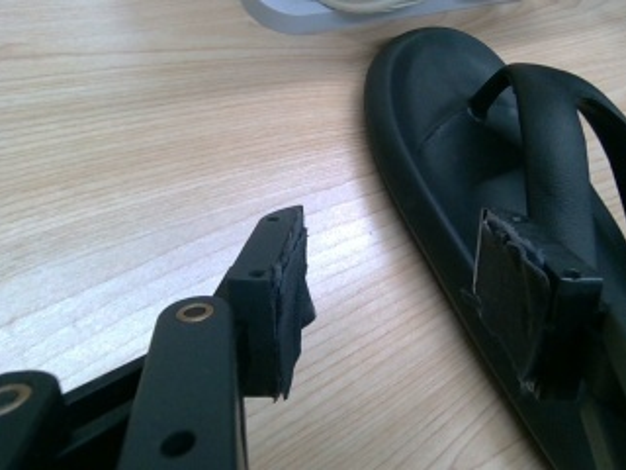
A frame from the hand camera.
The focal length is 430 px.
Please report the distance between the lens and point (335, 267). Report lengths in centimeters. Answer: 18.0 centimeters
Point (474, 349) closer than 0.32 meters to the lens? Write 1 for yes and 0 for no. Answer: 1
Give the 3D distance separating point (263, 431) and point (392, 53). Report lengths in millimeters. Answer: 183 millimeters
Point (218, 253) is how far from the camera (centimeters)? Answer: 16.8 centimeters
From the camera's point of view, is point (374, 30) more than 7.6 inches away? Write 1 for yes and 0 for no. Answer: 1
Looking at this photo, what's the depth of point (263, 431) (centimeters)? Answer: 14.8 centimeters
